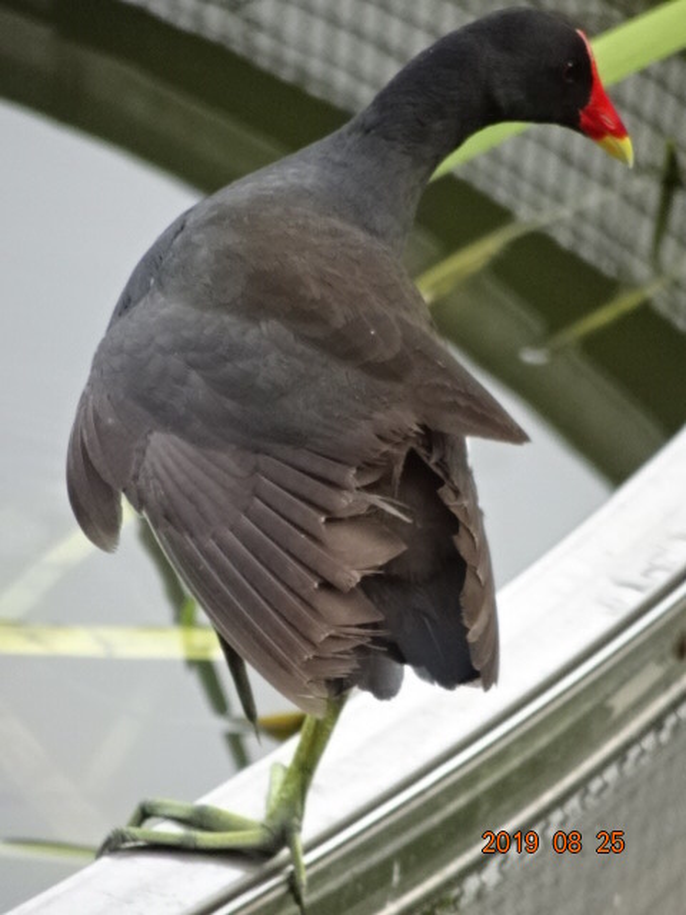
camera-to-bird distance = 32.2 in.
depth at pixel 320,594 = 30.4 in.
pixel 470,578 camera range = 31.3 in.
the bird at 317,408 to pixel 470,578 straight line = 2.7 in.
